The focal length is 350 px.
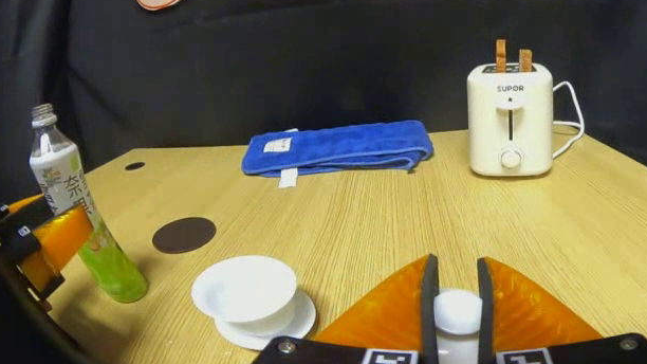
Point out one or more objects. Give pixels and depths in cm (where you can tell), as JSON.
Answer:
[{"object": "folded blue towel", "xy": [339, 145], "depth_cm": 62.7}, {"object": "white teacup lid", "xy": [457, 312], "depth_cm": 10.9}, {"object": "round dark coaster", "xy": [185, 235], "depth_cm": 42.6}, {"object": "cream toaster", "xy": [512, 117], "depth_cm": 38.8}, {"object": "bottle", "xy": [65, 198]}]

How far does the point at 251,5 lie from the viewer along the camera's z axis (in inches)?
24.85

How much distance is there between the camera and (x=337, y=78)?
673 millimetres

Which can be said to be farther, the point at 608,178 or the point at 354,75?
the point at 354,75

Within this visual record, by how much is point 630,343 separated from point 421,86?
0.655 meters

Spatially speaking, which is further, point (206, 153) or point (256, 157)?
point (206, 153)

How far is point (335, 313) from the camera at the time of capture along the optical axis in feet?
0.864

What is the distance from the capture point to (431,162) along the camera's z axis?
0.557 m

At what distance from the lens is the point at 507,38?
1.718ft

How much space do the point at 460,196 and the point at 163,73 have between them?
76.8cm

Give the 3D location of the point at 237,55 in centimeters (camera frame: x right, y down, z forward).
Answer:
(-21.2, -29.7, 70.1)

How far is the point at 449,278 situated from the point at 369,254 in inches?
3.63

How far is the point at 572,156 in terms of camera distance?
1.438 ft

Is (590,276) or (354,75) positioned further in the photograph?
(354,75)

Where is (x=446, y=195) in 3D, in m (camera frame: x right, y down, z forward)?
(0.162, 0.023, 0.432)

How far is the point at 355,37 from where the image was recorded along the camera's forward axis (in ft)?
2.013

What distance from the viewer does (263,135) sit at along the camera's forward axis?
29.73 inches

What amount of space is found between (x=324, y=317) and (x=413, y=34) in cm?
57.4
